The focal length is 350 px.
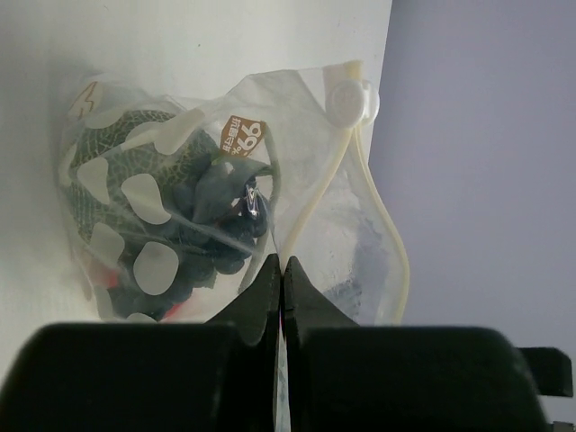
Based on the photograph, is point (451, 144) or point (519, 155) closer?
point (519, 155)

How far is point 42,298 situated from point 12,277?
29 millimetres

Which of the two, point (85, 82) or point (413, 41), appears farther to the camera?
point (413, 41)

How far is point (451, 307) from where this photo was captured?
78.5cm

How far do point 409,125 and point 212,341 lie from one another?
0.85m

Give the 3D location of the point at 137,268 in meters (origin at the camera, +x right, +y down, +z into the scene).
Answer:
(-0.091, 0.030, 0.210)

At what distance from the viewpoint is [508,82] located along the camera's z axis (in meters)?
0.69

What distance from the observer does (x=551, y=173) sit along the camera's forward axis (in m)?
0.67

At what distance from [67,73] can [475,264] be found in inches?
30.67

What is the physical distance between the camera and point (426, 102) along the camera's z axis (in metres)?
0.78

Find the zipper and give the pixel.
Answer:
(370, 183)

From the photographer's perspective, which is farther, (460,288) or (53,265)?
(460,288)

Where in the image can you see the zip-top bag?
(333, 225)

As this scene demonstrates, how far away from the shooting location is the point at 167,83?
0.33 m

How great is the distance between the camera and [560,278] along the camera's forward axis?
0.67 meters

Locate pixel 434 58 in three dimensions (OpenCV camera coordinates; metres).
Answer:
(0.318, -0.352, 0.763)

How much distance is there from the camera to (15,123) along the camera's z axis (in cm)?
23.6

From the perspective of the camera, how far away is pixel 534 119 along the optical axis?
675mm

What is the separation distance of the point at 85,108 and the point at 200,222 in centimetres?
15.1
